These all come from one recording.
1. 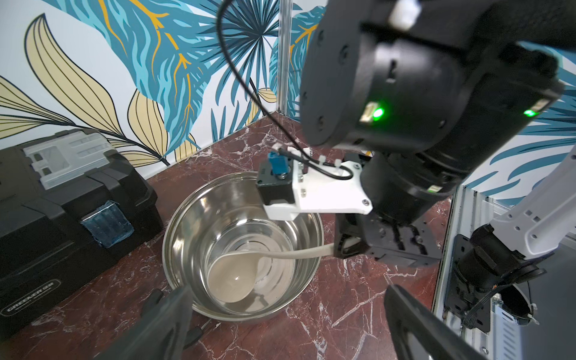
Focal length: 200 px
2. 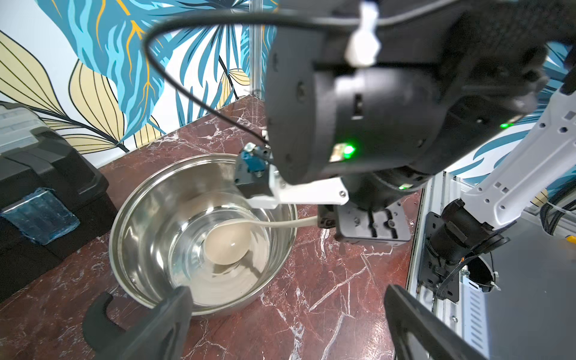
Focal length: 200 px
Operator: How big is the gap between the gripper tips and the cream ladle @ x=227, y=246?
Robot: The cream ladle @ x=227, y=246 lies roughly 11.8 inches from the fingertips.
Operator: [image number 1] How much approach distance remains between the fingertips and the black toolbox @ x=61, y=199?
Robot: The axial distance from the jaws to the black toolbox @ x=61, y=199 is 7.1 inches.
